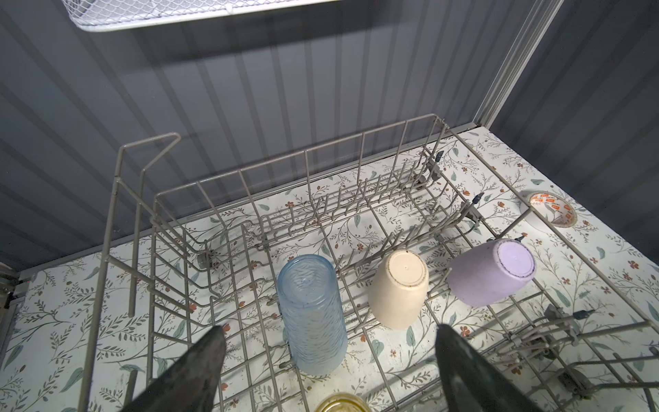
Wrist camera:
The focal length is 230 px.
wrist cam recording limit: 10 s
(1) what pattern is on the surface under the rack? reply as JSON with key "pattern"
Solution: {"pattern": "floral with leafy vines"}
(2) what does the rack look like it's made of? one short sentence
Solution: It looks like coated metal wire.
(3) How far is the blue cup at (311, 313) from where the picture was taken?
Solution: 23.6 centimetres
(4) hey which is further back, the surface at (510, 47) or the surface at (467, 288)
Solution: The surface at (510, 47)
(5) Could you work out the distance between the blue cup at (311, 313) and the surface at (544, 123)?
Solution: 71.7 centimetres
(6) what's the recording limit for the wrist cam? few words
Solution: 10 s
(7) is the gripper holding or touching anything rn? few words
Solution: nothing that I can see
